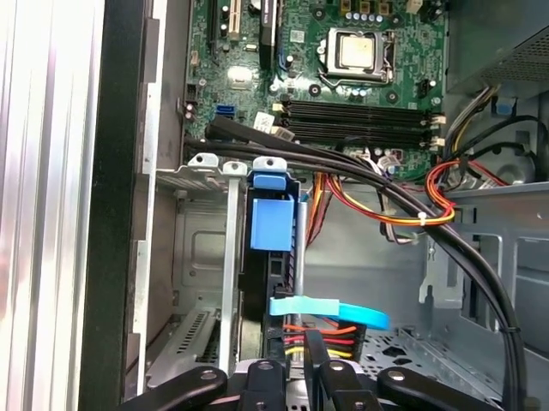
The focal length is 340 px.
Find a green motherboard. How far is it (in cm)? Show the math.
Location: (226, 76)
Opposite edges: (188, 68), (443, 68)
Size in pixels = 443 − 188 = 255 px
Physical size ≈ 24.8 cm
Distance = focal length × physical size ÷ size in pixels = 340 × 24.8 ÷ 255 = 33.1 cm
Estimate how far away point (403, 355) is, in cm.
28.1
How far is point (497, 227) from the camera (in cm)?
24.5
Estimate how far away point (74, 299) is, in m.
0.324
